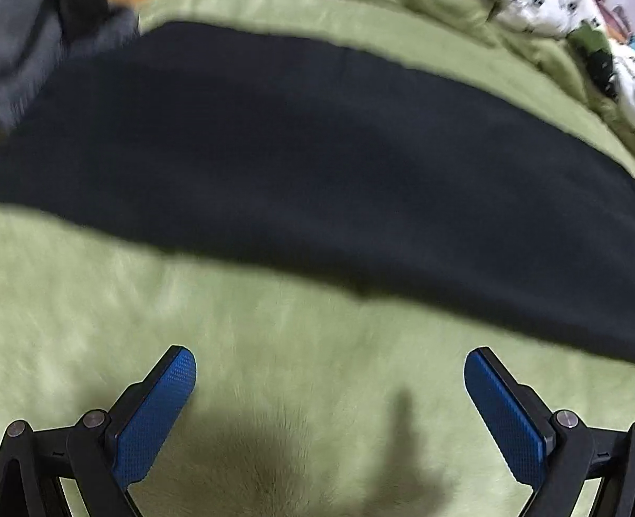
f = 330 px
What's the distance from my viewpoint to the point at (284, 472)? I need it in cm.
11.2 centimeters.
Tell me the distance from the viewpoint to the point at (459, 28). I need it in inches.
20.1 inches.
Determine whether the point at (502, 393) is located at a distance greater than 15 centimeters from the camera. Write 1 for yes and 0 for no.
0
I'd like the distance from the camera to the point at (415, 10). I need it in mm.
520 millimeters.
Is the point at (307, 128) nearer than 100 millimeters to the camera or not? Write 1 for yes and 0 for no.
0
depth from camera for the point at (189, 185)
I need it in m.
0.168 meters.
